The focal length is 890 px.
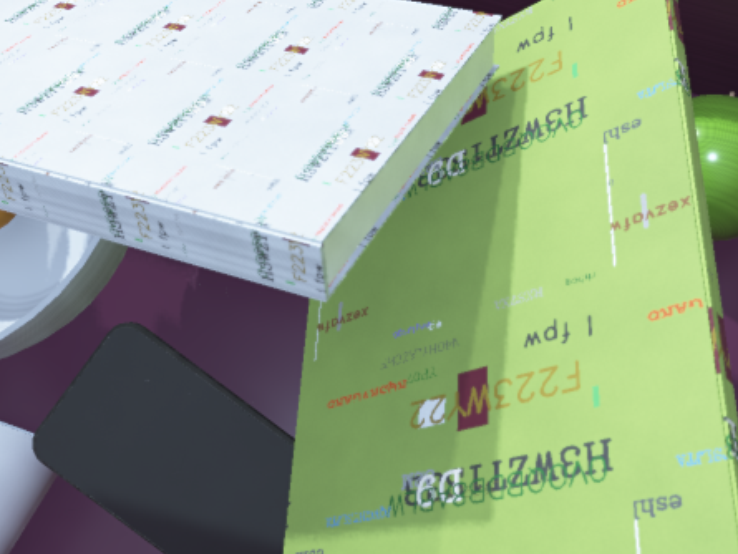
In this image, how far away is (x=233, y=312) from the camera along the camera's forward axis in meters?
0.46

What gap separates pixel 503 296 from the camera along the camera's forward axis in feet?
0.96

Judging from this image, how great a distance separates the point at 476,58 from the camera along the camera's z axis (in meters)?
0.32

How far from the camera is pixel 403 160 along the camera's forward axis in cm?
27.7

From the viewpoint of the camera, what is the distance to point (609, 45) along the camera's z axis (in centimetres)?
31.1

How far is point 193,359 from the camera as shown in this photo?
457 mm

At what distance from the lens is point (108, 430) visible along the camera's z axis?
386 millimetres

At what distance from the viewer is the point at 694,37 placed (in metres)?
0.44

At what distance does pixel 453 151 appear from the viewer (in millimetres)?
341

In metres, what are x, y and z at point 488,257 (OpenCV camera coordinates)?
(0.041, -0.007, 0.305)
